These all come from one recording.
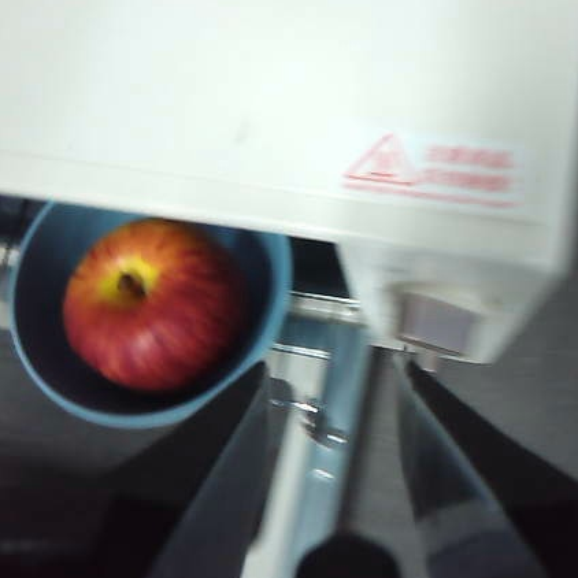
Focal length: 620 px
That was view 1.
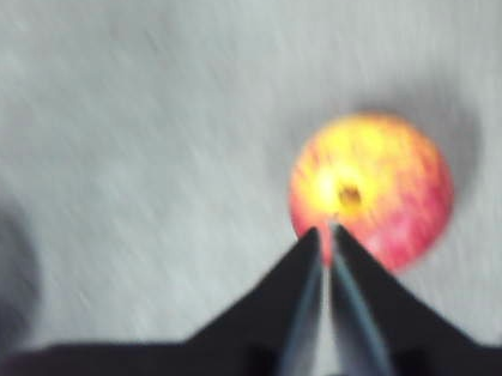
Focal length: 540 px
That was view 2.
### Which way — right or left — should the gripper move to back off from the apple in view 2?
left

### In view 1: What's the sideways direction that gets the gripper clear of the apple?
right

